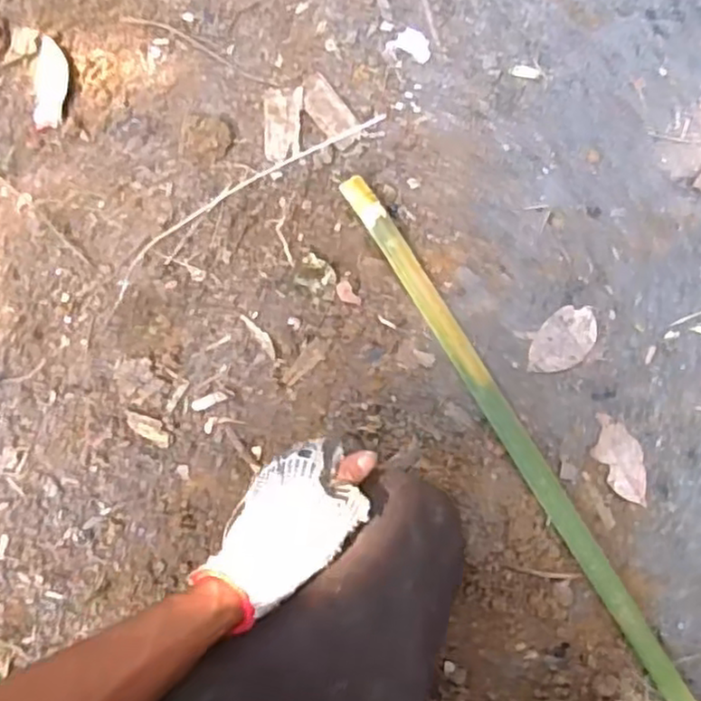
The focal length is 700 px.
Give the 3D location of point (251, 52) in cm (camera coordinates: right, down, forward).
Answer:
(-8.8, -28.2, 70.2)

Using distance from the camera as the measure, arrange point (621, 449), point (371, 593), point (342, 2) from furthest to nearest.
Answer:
point (342, 2)
point (621, 449)
point (371, 593)

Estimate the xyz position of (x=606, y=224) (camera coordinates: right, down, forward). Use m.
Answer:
(0.257, -0.123, 0.669)

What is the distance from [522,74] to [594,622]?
54.0cm

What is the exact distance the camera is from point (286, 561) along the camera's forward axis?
468mm

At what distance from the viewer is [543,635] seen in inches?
25.53

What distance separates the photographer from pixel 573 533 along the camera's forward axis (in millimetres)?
604

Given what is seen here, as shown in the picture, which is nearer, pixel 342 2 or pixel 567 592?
pixel 567 592

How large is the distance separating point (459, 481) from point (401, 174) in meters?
0.299

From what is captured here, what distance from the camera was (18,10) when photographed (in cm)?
72.6

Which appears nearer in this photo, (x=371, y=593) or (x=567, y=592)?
(x=371, y=593)

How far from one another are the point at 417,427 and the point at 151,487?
0.811 feet

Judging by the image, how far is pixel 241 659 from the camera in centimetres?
43.8

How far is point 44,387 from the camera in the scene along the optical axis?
0.678 meters

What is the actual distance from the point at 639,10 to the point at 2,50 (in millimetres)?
625

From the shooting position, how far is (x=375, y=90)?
689 millimetres

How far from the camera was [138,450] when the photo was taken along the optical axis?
2.177 ft

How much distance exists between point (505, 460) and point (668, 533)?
0.566ft

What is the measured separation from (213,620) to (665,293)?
0.505 meters

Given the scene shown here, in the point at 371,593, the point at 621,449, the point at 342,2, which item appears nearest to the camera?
the point at 371,593

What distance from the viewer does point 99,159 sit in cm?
71.7

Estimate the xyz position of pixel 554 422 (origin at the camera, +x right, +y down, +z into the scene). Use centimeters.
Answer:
(19.8, 7.0, 64.4)
